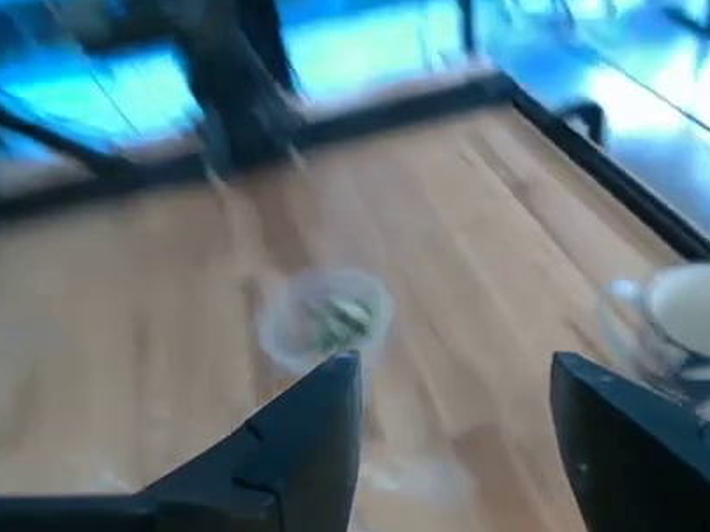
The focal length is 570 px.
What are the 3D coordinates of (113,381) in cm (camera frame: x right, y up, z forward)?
(-20.7, -10.0, 51.1)

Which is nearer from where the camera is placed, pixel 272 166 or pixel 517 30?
pixel 272 166

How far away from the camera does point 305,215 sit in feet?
2.19

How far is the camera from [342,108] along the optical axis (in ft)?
2.70

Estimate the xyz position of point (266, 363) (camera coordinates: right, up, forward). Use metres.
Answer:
(-0.074, -0.084, 0.499)

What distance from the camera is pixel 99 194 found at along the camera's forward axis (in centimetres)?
76.5

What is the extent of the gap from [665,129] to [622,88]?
1.409ft

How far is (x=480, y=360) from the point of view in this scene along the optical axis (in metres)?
0.47

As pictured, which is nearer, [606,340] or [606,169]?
[606,340]

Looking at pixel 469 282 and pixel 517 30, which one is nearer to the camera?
pixel 469 282

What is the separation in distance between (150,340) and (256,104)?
13.08 inches

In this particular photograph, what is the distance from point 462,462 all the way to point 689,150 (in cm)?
237.3

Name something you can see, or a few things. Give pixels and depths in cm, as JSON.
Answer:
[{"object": "packet cup", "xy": [325, 317], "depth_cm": 48.1}]

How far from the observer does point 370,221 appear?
64.0 cm

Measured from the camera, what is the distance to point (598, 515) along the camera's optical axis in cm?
8.3

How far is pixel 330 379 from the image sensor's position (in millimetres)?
93

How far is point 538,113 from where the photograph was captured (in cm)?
75.1

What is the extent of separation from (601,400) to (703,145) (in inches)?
105.75
